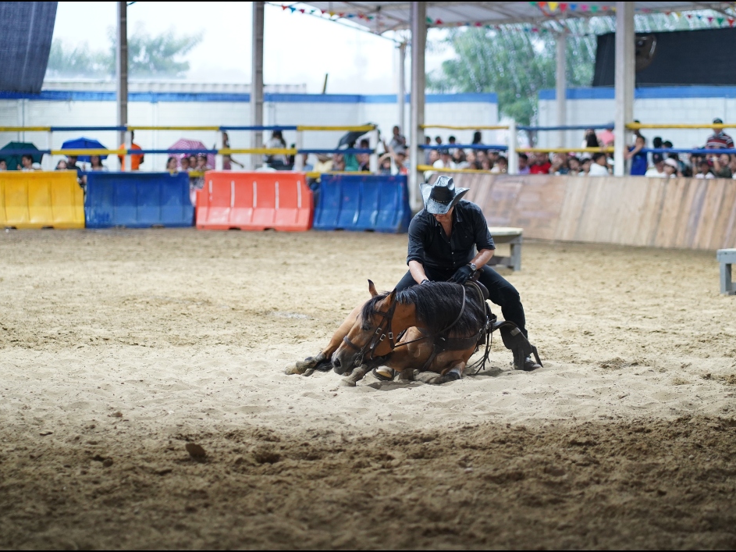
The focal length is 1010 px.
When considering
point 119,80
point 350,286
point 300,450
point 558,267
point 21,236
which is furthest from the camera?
point 119,80

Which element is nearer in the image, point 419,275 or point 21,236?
point 419,275

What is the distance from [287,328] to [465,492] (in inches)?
170

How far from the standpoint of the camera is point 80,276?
11.6 metres

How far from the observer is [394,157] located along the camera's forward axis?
19447mm

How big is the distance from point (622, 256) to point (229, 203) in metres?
7.66

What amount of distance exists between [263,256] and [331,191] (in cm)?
492

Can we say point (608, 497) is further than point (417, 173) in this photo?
No

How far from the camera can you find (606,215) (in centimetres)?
1597

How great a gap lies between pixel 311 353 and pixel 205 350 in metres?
0.78

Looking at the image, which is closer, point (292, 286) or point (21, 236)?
point (292, 286)

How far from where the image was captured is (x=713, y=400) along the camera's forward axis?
5.89m

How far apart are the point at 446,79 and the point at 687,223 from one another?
5107 centimetres

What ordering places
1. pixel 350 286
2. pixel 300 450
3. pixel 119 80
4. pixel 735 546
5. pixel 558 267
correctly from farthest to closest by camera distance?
pixel 119 80, pixel 558 267, pixel 350 286, pixel 300 450, pixel 735 546

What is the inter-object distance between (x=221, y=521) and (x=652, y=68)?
1064 inches

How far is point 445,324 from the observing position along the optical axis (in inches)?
248

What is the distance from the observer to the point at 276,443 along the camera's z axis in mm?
5007

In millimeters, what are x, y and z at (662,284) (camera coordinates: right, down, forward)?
(3297, 96, 11190)

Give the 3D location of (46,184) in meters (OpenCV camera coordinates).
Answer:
(-5.84, -1.66, 18.54)

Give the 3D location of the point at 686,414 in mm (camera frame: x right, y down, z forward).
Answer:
(1777, 775, 5567)

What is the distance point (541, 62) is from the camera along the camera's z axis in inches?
2175

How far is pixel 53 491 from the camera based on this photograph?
4267 mm

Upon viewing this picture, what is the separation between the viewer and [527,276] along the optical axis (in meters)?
12.0
